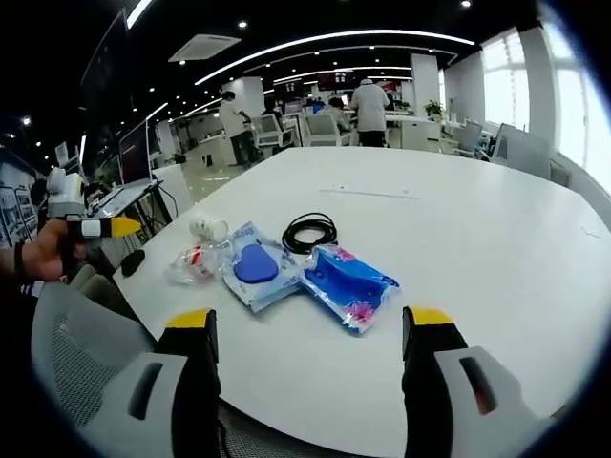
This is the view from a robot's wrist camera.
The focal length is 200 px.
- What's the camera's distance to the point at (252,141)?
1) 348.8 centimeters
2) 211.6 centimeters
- 1
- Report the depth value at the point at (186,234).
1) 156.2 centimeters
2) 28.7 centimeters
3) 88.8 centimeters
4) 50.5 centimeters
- 4
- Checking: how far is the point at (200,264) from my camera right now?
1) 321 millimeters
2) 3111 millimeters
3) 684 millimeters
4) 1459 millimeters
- 1
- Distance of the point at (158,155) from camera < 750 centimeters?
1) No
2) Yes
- 2
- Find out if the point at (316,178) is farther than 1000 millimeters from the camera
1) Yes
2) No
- 2
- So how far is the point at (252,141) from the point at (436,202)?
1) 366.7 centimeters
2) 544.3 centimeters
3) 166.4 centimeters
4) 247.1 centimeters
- 1
